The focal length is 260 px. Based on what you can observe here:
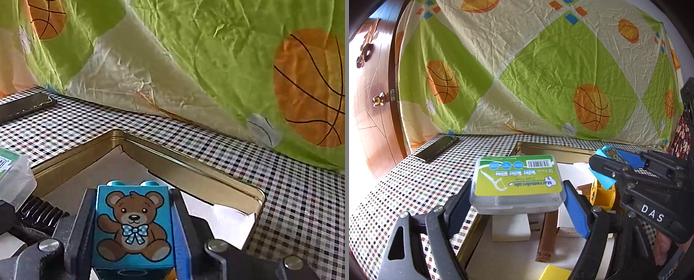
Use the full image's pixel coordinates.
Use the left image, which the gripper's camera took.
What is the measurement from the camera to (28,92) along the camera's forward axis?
520mm

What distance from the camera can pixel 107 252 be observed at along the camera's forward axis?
0.295ft

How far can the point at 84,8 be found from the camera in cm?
39.5

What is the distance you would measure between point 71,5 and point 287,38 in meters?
0.364

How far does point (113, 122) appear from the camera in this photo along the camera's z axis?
1.429 feet

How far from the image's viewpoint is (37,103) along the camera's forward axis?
0.451 meters

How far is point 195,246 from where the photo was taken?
8.1cm

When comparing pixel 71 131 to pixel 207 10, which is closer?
pixel 207 10

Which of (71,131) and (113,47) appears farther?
(113,47)

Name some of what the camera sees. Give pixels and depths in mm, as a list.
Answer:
- teddy bear (133,229): 97 mm
- black comb (40,212): 183 mm

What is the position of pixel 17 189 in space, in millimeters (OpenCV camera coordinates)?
(-84, 28, 121)

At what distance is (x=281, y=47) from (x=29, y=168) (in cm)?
32.1

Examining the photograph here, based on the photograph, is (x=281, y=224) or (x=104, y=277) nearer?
(x=104, y=277)

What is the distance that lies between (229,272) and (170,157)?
8.94 inches

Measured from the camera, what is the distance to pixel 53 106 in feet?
1.511

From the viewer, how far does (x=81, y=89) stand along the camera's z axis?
0.461 m

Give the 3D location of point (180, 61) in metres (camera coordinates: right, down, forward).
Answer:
(0.014, -0.122, 0.388)

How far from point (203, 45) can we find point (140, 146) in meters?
0.172
